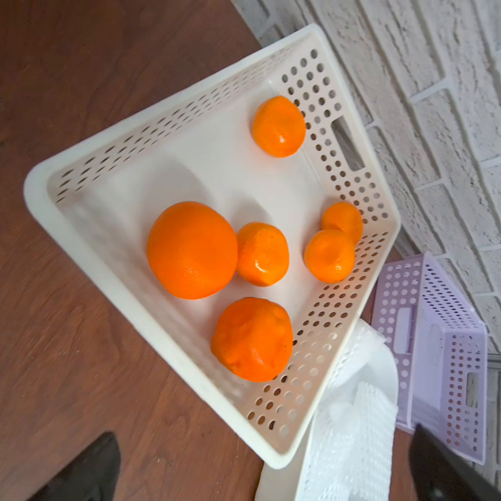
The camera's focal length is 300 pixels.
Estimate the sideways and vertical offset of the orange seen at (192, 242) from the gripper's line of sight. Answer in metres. The lateral and vertical move bringing the gripper in line with the orange seen at (192, 242) is 0.057 m to the left and 0.003 m up.
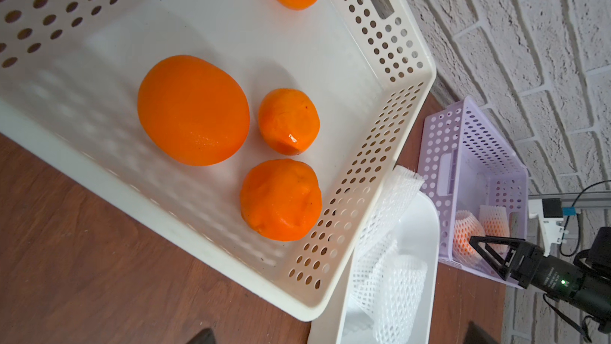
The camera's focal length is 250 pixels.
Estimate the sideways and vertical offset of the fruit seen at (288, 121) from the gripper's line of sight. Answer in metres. The lateral and vertical move bringing the gripper in line with the fruit seen at (288, 121) is 0.050 m to the left and 0.036 m up.
